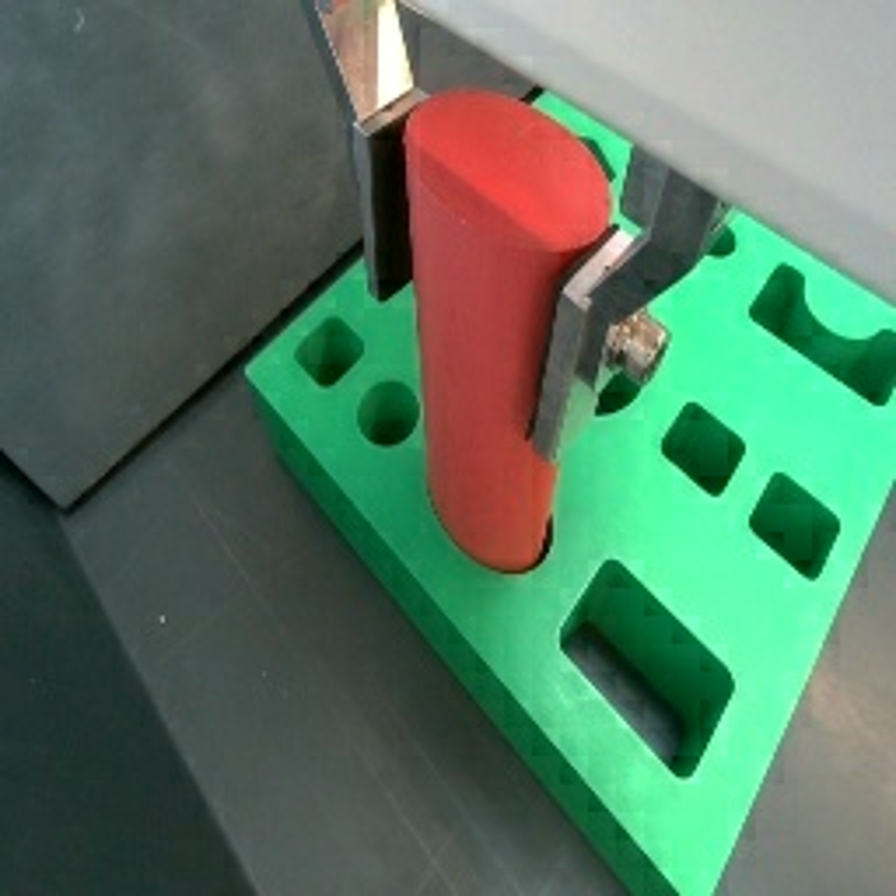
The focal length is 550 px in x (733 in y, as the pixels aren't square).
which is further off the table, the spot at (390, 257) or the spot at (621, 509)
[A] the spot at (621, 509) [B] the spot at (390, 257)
B
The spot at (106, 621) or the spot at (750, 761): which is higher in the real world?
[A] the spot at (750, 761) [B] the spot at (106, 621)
A
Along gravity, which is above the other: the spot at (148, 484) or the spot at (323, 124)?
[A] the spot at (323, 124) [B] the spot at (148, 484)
A
